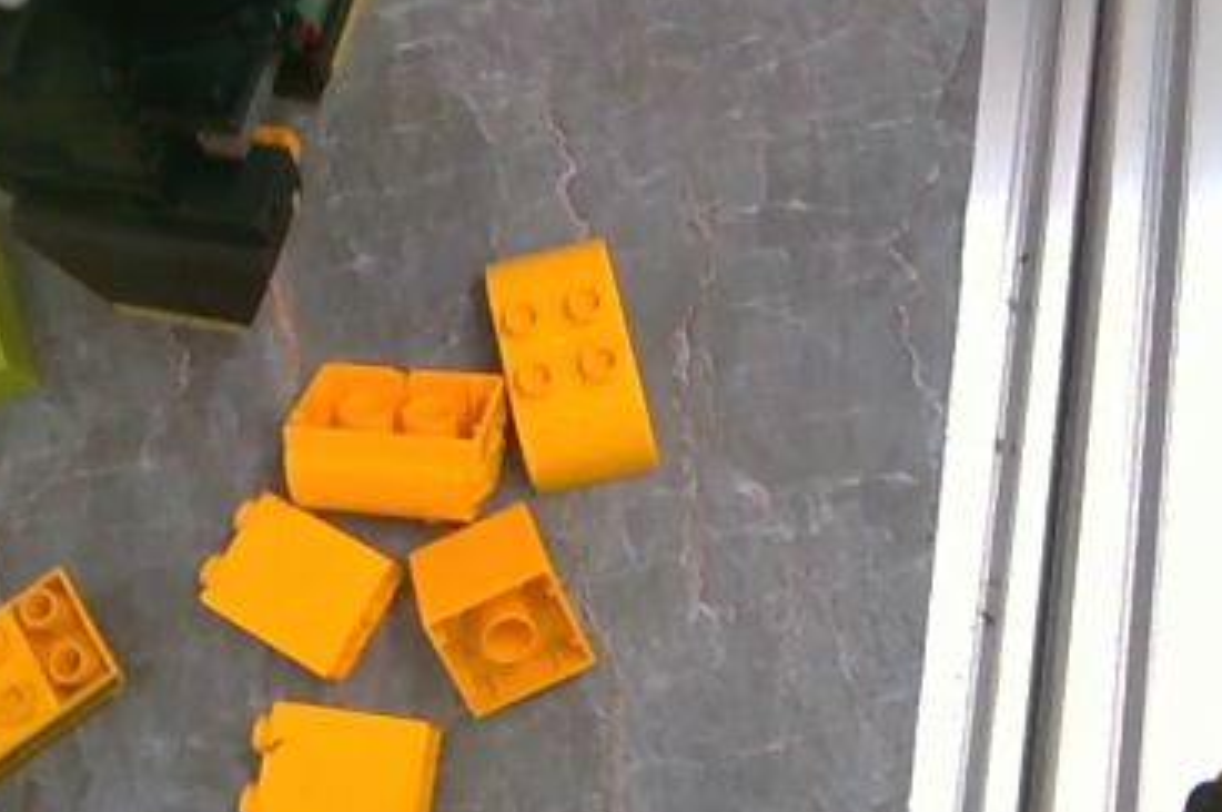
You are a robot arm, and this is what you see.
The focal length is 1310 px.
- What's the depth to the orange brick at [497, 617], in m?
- Roughly 0.300 m.
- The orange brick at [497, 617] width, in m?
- Roughly 0.032 m.
